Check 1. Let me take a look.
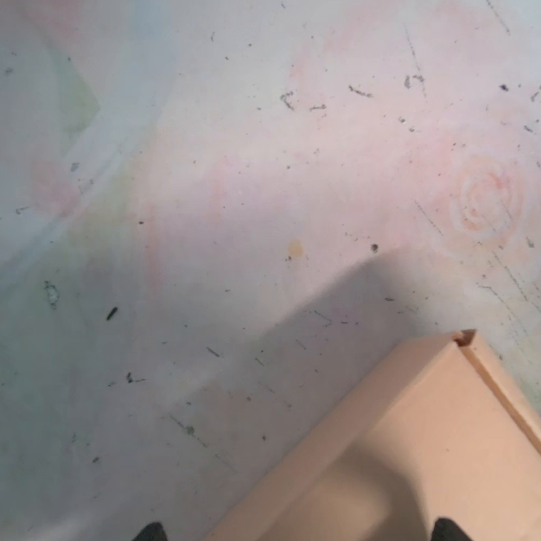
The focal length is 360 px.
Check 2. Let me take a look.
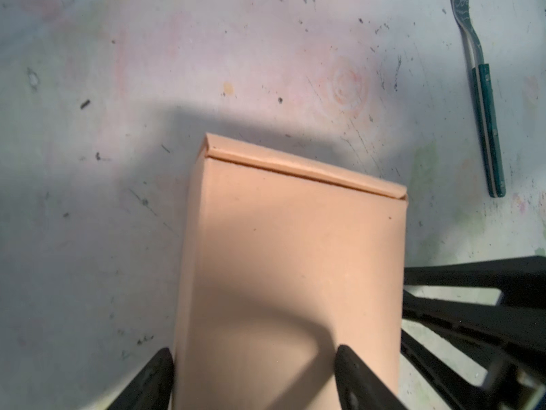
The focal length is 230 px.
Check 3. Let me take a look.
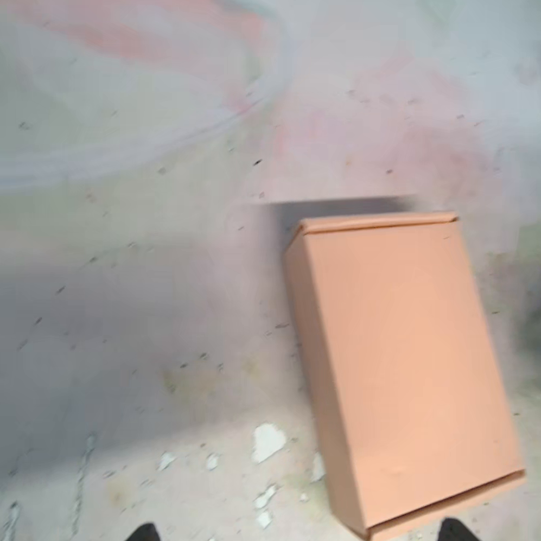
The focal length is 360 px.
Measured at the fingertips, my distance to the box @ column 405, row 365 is 12 centimeters.
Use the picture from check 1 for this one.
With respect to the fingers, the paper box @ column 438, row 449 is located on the right.
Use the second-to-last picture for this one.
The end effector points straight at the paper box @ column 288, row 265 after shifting 2 centimeters to the right and 3 centimeters up.
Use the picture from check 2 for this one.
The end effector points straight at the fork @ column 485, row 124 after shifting 23 centimeters to the right and 7 centimeters up.
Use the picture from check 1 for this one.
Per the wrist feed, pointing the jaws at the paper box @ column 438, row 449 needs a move up.
